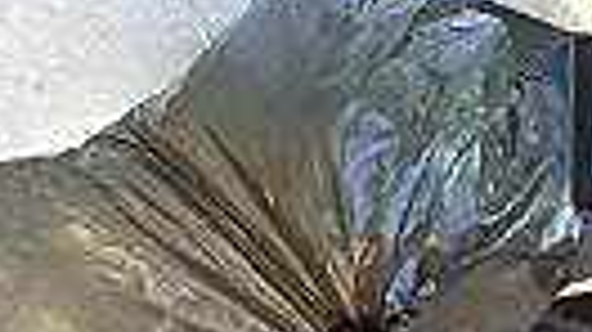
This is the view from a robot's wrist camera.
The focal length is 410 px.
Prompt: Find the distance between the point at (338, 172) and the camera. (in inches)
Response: 4.8 in

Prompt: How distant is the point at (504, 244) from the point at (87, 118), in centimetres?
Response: 69.6 cm

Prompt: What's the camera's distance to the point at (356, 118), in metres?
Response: 0.128 m

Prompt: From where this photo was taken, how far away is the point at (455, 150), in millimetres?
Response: 132 mm

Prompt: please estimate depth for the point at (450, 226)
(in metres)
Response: 0.127 m

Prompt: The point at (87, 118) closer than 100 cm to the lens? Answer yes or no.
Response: yes

